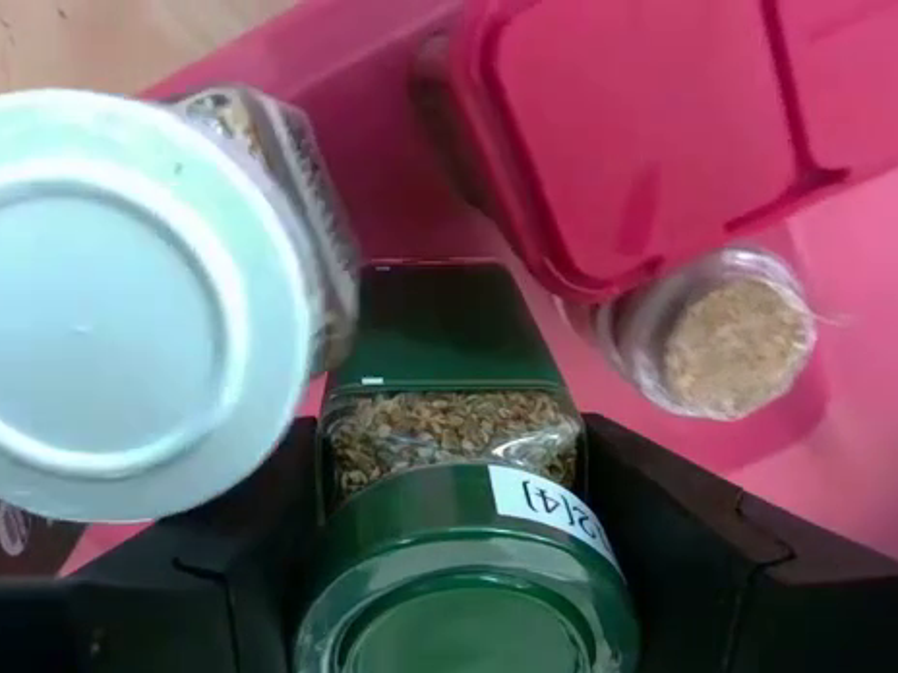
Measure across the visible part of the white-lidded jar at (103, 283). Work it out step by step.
Physical size ≈ 4.5 cm
Edges: (101, 93), (106, 520)
Apparent size = √((106 - 101)² + (520 - 93)²) = 427 px
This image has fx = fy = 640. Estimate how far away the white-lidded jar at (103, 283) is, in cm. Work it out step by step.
Depth = focal length · physical size / apparent size = 640 · 4.5 / 427 = 6.7 cm
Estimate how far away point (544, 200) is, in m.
0.09
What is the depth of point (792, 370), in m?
0.13
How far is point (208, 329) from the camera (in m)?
0.06
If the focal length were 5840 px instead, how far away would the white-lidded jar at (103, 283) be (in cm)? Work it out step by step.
Depth = focal length · physical size / apparent size = 5840 · 4.5 / 427 = 61.5 cm
